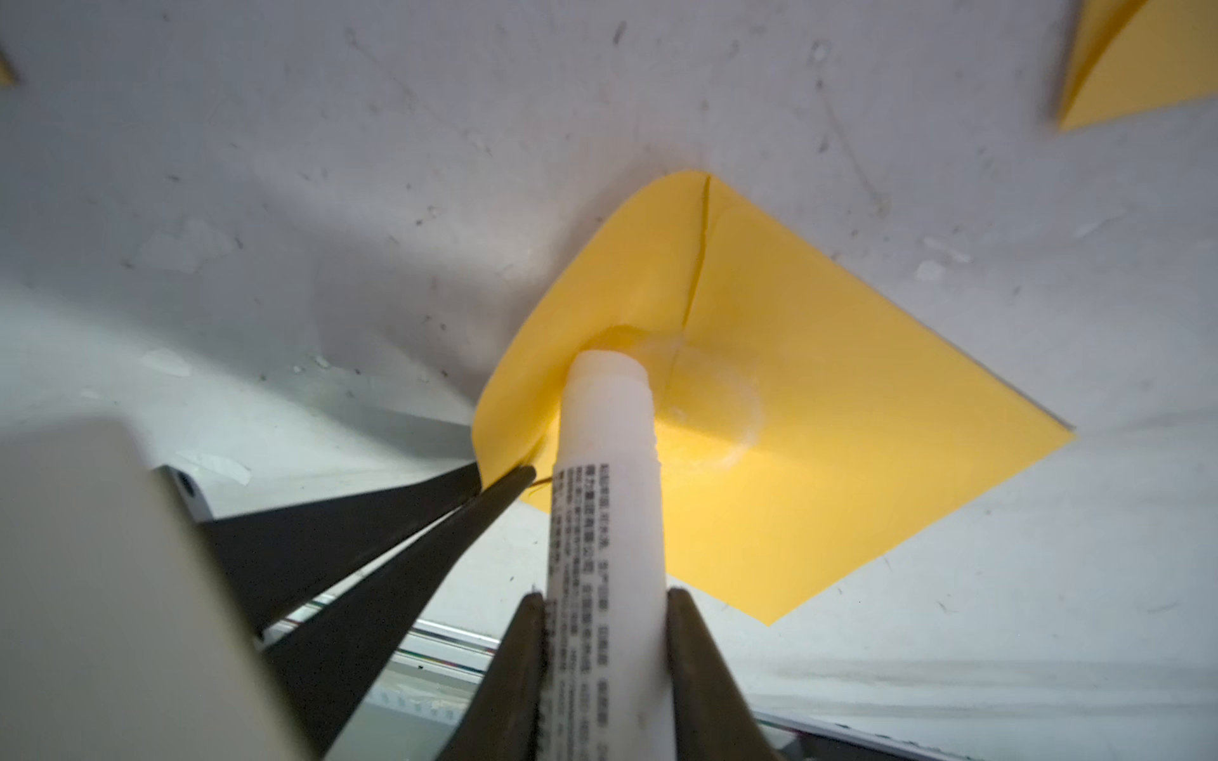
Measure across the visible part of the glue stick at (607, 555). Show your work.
Actual size ≈ 2.3 cm
Edges: (548, 555), (663, 555)
Size in the image = 663 − 548 = 115 px
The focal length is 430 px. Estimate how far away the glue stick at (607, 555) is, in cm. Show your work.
Depth = focal length × actual size / size in the image = 430 × 2.3 / 115 = 8.6 cm
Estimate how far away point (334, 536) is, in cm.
8.8
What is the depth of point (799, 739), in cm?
26.6
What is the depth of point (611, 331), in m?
0.106
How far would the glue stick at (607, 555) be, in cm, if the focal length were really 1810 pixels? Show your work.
Depth = focal length × actual size / size in the image = 1810 × 2.3 / 115 = 36.2 cm
